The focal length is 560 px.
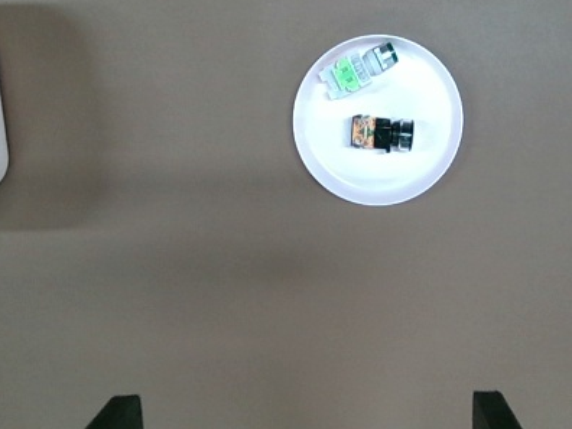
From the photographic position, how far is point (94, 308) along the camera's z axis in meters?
0.712

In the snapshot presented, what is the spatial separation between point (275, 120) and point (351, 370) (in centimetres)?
31.4

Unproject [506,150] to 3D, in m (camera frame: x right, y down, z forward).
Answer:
(0.246, -0.071, 0.601)

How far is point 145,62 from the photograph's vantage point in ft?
2.096

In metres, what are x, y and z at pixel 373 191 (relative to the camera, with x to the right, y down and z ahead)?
(0.099, -0.026, 0.624)

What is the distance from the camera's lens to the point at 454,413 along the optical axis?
67.6 cm

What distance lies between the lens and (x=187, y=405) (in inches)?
28.46

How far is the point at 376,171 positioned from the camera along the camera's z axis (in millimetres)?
624

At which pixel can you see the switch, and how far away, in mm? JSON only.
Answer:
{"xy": [380, 133], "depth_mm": 612}

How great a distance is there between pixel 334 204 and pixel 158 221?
209 millimetres

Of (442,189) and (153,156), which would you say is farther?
(153,156)

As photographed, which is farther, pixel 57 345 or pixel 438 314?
pixel 57 345

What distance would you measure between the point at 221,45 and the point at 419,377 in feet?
1.488

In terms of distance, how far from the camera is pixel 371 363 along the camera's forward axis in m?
0.677

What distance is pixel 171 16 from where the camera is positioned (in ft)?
2.047

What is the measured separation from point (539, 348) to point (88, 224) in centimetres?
55.7

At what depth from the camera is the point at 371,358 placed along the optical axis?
0.676m

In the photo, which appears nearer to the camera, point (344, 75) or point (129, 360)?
point (344, 75)
